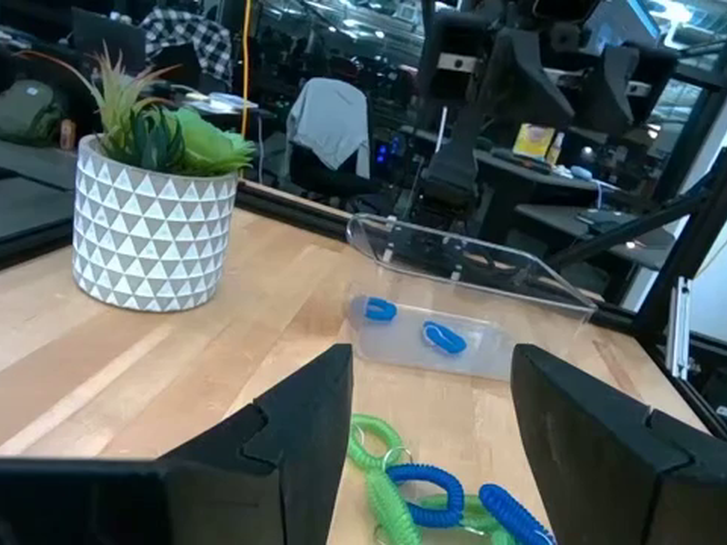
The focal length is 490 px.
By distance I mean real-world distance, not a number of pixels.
How distant is the spot at (x=241, y=126) from the spot at (x=523, y=99)?
=> 1.687 m
How much further away from here is the spot at (x=241, y=126) than the spot at (x=123, y=294)?
=> 1.428 m
Measure the spot at (x=717, y=24) to the spot at (x=338, y=459), straight line.
=> 4.465 m
Could you work out the distance between the spot at (x=84, y=403) and the spot at (x=506, y=84)?
=> 0.351 m
What depth would a depth sensor at the camera report for the spot at (x=338, y=459)?
=> 0.091 m
does the spot at (x=717, y=24) sit closer to the lens than the spot at (x=523, y=99) does
=> No
What depth would a depth sensor at the camera report for the spot at (x=84, y=403)?
=> 0.317 m
Check: the spot at (x=506, y=84) nearer than 0.7 m to camera?
=> Yes
